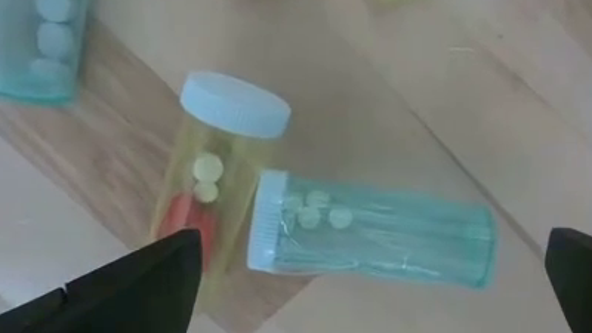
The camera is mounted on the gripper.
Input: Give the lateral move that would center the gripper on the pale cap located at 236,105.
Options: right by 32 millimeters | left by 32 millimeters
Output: left by 32 millimeters
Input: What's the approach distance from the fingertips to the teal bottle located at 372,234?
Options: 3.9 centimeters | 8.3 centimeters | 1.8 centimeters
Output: 1.8 centimeters
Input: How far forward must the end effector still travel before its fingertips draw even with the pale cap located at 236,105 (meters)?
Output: 0.012 meters
